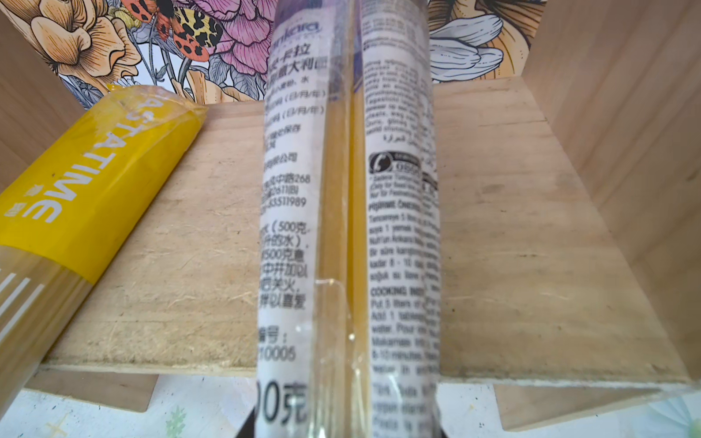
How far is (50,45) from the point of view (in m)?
0.502

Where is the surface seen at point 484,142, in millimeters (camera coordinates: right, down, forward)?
(86, -46, 195)

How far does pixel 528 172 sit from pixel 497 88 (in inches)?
3.32

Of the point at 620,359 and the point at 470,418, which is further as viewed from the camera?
the point at 470,418

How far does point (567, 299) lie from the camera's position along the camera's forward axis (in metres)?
0.132

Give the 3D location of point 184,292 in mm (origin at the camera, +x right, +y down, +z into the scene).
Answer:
(-87, 36, 151)

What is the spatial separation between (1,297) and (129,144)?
0.099 metres

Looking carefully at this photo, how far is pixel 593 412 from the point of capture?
170 mm

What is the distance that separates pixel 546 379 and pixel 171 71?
1.978 ft

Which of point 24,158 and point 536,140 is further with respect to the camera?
point 24,158

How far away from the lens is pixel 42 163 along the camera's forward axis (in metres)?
0.175

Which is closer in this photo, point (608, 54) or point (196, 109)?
point (608, 54)

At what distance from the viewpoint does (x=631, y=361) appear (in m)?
0.116

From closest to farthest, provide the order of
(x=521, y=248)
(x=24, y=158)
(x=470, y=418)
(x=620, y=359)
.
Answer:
(x=620, y=359) → (x=521, y=248) → (x=24, y=158) → (x=470, y=418)

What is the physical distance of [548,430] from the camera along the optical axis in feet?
0.907

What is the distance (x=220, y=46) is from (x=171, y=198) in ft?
1.118

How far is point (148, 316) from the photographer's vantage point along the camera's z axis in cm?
14.5

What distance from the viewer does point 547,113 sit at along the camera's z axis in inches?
7.87

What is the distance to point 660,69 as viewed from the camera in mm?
123

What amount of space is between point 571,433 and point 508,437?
0.189 feet

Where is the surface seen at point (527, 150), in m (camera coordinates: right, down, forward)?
(0.109, -0.039, 0.188)

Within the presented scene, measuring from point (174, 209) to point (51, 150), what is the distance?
87 millimetres

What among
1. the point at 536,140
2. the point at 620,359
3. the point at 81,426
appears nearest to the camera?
the point at 620,359
